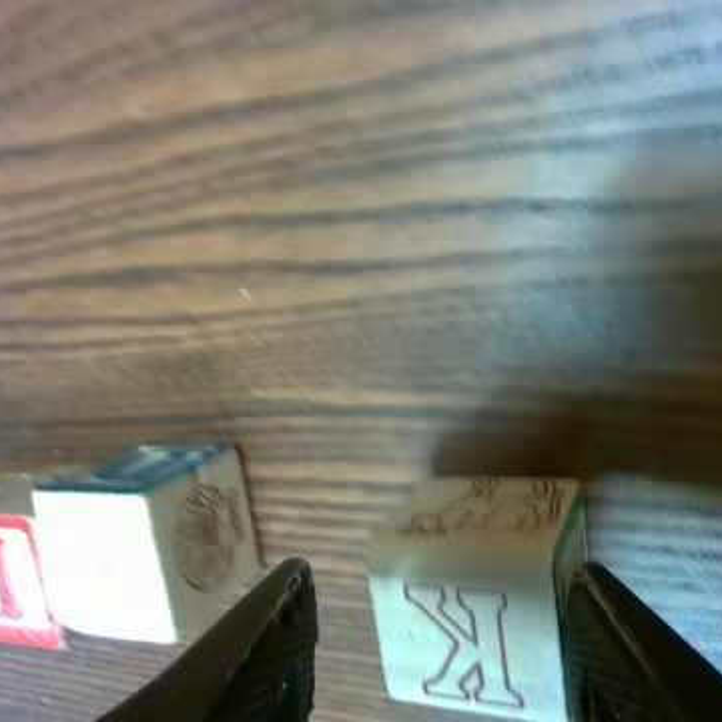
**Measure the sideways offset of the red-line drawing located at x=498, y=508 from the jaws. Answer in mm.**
right 10

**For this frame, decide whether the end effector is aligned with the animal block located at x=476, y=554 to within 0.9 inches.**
Yes

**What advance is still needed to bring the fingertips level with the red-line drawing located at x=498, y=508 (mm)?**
15

